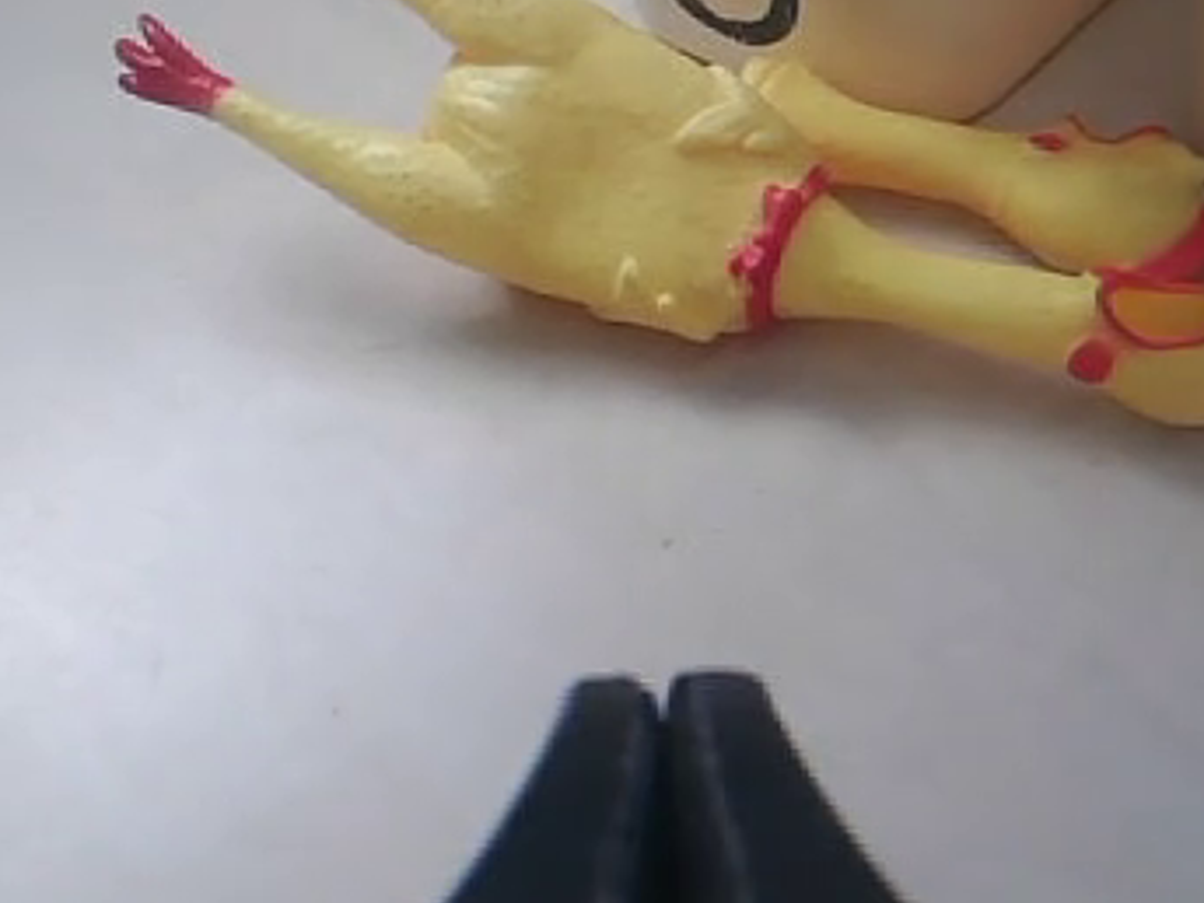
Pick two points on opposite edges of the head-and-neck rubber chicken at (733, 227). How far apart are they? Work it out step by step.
True size: about 7.2 cm
Edge pixels: (684, 339), (784, 115)
Apparent size = sqrt((784 - 684)^2 + (339 - 115)^2) = 245 px
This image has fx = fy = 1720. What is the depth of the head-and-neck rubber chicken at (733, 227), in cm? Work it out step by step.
Distance from the camera = focal length * true size / apparent size = 1720 * 7.2 / 245 = 50.5 cm
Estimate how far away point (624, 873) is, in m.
0.090
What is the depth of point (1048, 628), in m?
0.449
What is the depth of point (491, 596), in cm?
47.3
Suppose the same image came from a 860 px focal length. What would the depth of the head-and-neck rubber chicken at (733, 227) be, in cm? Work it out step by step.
Distance from the camera = focal length * true size / apparent size = 860 * 7.2 / 245 = 25.3 cm
